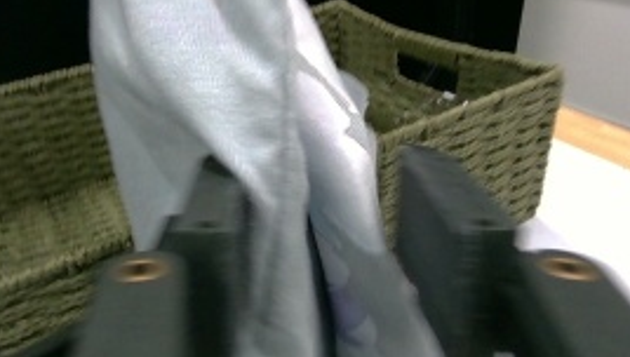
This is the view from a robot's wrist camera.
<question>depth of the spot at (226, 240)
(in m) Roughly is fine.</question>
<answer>0.07 metres</answer>
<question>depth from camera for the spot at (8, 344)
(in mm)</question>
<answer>215 millimetres</answer>
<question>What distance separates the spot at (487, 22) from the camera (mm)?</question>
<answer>1449 millimetres</answer>
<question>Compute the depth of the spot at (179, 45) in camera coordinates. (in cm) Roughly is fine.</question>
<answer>9 centimetres</answer>
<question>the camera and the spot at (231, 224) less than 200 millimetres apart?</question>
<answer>Yes</answer>
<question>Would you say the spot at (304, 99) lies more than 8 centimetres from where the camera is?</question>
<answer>Yes</answer>
